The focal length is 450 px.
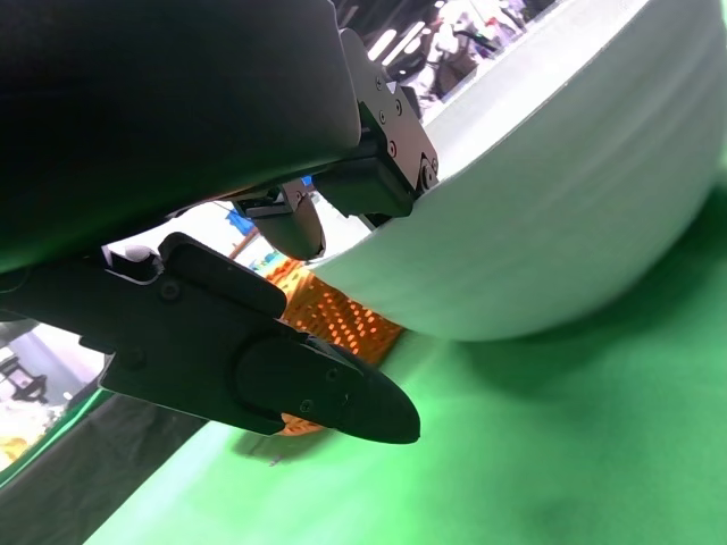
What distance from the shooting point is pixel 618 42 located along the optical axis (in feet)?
0.389

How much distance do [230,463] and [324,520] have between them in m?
0.167

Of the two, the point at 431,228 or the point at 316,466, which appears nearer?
the point at 431,228

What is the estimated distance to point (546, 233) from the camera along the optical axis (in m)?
0.134

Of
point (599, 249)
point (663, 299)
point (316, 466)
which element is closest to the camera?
point (599, 249)

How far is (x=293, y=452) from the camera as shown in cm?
28.2

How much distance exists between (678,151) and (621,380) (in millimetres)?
75

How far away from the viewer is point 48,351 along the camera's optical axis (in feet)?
4.279

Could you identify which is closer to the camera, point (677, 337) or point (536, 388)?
point (677, 337)

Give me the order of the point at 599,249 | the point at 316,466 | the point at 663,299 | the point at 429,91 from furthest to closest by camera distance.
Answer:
the point at 429,91
the point at 316,466
the point at 663,299
the point at 599,249

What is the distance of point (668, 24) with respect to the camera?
11.7 centimetres

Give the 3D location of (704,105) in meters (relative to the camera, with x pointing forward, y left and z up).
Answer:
(0.132, -0.100, 0.051)

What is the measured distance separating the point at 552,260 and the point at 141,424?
788mm

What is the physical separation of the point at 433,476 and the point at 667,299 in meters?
0.112

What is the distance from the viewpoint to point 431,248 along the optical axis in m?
0.140

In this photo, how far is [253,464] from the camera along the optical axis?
0.308 m

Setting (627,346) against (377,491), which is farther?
(377,491)

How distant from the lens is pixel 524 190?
124mm

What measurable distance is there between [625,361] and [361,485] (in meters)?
0.124

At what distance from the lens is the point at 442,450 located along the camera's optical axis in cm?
18.5

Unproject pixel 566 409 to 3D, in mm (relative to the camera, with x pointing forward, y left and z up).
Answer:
(156, -69, -48)

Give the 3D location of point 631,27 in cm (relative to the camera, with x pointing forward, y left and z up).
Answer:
(12.0, -7.1, 6.7)

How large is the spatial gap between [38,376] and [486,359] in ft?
4.613
